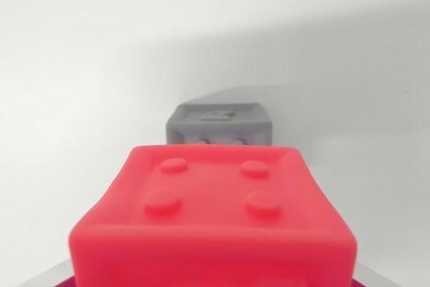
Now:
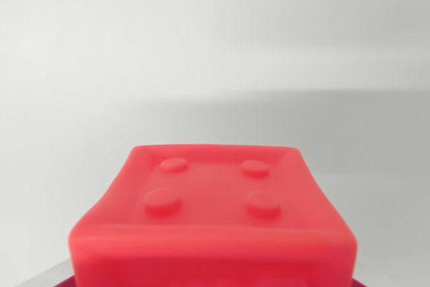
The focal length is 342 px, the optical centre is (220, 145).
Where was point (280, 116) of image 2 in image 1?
out of view
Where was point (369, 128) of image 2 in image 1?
out of view
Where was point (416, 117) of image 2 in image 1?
out of view
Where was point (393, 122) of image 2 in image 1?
out of view
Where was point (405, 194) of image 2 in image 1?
out of view
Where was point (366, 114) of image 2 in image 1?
out of view
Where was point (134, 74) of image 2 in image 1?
out of view
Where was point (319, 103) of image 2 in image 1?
out of view
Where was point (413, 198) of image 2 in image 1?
out of view
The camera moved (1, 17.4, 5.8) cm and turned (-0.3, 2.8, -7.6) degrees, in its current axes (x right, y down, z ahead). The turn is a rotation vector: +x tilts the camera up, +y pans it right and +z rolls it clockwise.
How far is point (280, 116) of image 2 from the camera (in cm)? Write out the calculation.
Match in image 1: out of view, so can't triangulate
Depth by eye ≈ 22.3 cm
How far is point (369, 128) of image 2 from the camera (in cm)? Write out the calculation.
Match in image 1: out of view, so can't triangulate
Depth by eye ≈ 22.5 cm
